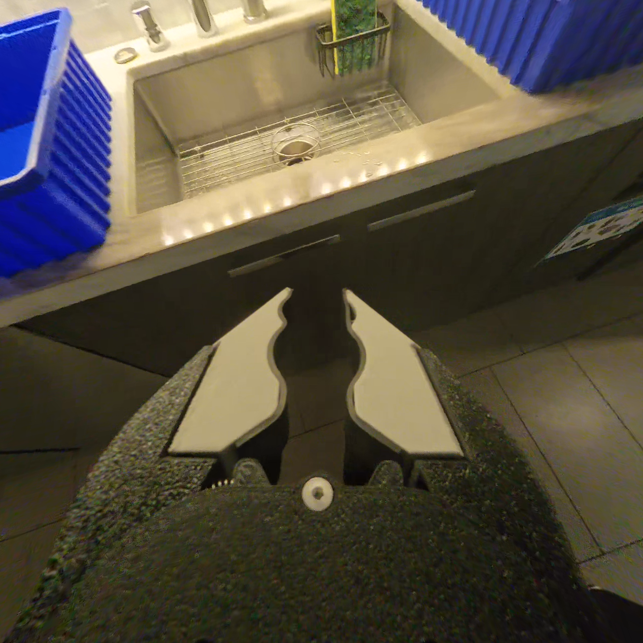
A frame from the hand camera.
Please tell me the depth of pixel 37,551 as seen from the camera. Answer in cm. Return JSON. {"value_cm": 96.0}
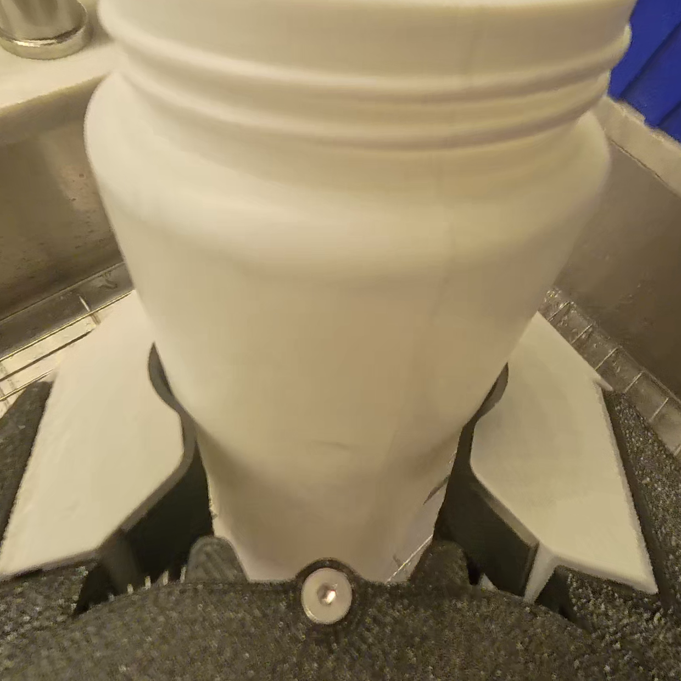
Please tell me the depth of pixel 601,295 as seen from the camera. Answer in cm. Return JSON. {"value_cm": 40.4}
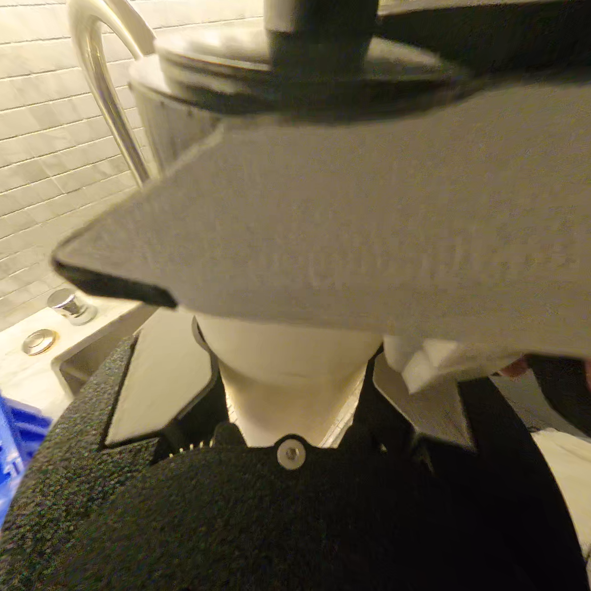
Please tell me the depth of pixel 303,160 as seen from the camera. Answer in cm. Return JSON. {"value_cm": 3.4}
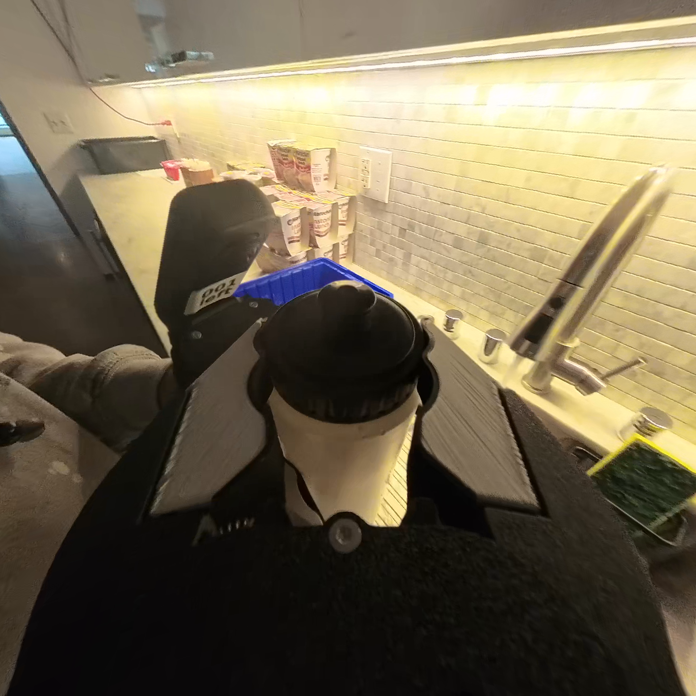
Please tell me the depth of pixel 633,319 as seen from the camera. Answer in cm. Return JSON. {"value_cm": 47.5}
